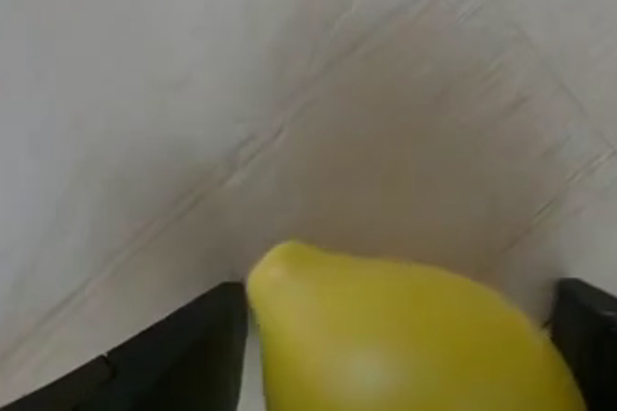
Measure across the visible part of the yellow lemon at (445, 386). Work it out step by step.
Actual size ≈ 4.0 cm
Edge pixels: (265, 386), (575, 386)
Size in the image = 575 - 265 = 310 px
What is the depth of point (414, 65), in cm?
8.9
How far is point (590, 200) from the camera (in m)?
0.09
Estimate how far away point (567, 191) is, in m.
0.09
